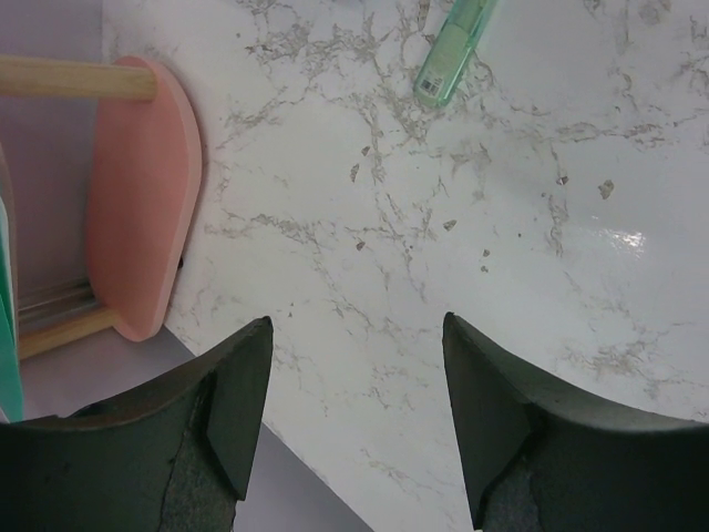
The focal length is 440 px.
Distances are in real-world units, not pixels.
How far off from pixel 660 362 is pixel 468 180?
0.167 metres

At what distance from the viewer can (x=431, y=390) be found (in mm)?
374

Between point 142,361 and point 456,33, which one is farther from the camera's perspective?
point 142,361

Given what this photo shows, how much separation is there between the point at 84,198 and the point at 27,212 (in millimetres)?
71

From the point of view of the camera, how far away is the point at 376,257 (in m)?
0.369

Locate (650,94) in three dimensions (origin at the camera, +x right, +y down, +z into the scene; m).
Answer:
(0.157, -0.094, 0.233)

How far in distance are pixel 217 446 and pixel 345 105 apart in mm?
303

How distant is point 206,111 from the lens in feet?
1.446

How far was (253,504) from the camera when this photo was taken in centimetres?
50.7

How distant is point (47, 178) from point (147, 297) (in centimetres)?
19.9

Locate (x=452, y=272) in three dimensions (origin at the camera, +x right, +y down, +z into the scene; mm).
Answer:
(70, 3, 331)

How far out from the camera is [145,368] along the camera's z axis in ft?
2.007

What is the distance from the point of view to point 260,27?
0.372 meters

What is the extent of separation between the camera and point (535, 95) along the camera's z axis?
265 millimetres

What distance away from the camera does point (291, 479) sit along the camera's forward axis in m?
0.543

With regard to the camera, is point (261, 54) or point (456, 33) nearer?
point (456, 33)

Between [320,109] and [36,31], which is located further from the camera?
[36,31]

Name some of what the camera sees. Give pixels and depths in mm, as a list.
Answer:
- green bar (452, 54): 274 mm
